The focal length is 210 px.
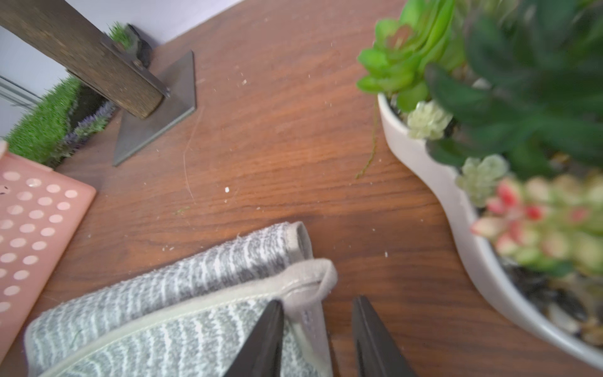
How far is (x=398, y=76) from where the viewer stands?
0.327ft

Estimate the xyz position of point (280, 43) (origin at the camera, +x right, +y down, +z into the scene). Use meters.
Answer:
(-0.034, -0.169, 0.261)

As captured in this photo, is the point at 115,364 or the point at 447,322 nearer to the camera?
the point at 447,322

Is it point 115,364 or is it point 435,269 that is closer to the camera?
point 435,269

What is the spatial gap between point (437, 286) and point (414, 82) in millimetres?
97

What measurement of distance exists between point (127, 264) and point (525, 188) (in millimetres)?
297

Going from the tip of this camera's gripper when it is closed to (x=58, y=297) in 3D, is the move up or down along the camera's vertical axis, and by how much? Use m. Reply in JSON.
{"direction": "down", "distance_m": 0.062}

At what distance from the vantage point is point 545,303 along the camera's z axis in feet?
0.218

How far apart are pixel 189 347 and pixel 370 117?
19.3 centimetres

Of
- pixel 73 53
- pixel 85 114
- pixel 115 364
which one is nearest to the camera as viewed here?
pixel 115 364

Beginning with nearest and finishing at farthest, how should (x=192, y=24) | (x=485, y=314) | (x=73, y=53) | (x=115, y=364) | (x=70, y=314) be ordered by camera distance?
(x=485, y=314), (x=115, y=364), (x=70, y=314), (x=73, y=53), (x=192, y=24)

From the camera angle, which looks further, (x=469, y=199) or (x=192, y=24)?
(x=192, y=24)

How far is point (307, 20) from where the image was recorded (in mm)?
257

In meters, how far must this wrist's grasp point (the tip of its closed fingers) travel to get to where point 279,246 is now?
0.038

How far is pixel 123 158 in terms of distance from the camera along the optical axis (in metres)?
0.296

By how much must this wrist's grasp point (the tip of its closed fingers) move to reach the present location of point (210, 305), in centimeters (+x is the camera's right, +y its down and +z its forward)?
(-5.9, 1.4, 3.0)

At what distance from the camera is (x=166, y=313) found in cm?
13.4

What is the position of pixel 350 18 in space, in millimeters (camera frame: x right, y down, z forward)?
(45, -171, 226)

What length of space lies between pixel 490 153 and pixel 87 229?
1.315 ft

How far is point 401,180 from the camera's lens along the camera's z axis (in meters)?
0.141

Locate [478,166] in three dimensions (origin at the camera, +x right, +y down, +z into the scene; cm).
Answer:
(6.2, -0.8, 7.7)

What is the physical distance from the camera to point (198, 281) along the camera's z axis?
0.140 metres

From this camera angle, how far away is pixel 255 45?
0.281 meters

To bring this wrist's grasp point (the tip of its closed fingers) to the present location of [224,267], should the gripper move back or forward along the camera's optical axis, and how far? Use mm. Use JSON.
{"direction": "forward", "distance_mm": 41}

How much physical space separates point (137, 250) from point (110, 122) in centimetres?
29.2

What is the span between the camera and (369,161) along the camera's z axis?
0.506 ft

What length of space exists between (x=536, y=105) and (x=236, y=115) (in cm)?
23.7
